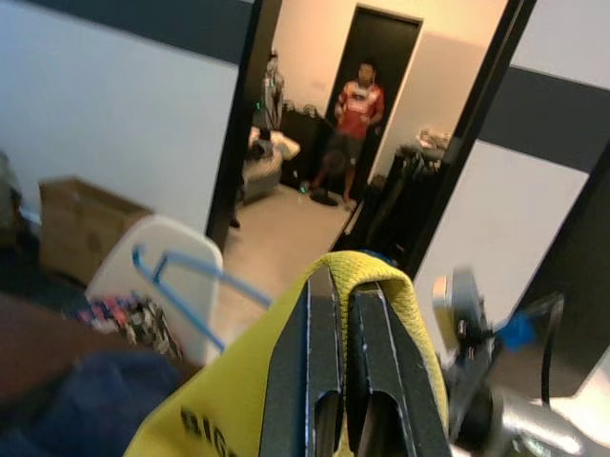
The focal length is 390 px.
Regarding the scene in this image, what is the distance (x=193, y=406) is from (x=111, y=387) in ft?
0.857

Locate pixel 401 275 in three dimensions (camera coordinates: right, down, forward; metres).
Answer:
(0.025, 0.013, 0.103)

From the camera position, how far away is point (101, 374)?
382mm

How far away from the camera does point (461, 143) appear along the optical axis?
114.9cm

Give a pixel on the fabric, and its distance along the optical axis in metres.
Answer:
[399,286], 0.106 metres

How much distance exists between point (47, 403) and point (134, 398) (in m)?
0.080

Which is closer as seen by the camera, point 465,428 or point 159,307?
point 465,428

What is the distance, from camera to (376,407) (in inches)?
2.69

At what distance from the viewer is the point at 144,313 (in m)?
0.744

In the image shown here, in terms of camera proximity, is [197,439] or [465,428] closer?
[197,439]

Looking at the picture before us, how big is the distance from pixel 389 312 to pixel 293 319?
0.021 metres

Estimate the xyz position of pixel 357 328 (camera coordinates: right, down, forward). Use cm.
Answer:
(1.0, 2.1, 8.1)

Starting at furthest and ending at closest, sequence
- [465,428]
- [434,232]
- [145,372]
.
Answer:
[434,232] → [145,372] → [465,428]

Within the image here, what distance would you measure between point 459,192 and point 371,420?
120.0 centimetres

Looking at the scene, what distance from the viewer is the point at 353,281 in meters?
0.093

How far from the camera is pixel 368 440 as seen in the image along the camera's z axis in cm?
7.0

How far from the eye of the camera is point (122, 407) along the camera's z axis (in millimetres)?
344

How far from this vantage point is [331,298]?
0.088 metres
